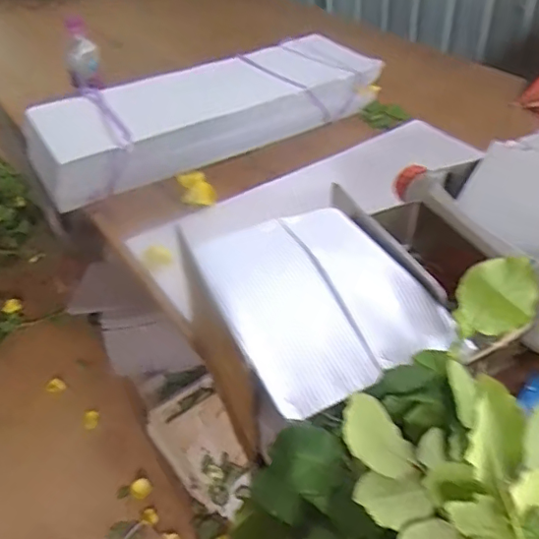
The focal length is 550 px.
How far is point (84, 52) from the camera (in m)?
0.893
